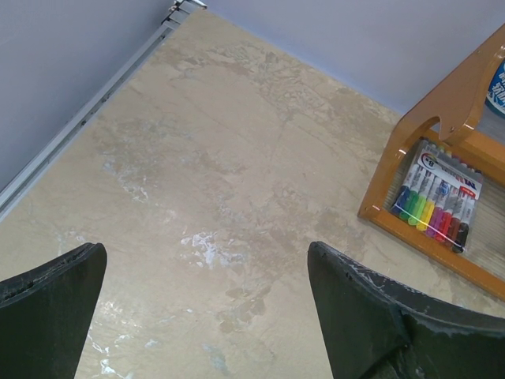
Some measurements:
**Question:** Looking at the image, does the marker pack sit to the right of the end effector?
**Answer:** Yep.

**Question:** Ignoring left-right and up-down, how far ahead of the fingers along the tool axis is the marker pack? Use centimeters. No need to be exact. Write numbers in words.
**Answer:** Twenty-two centimetres.

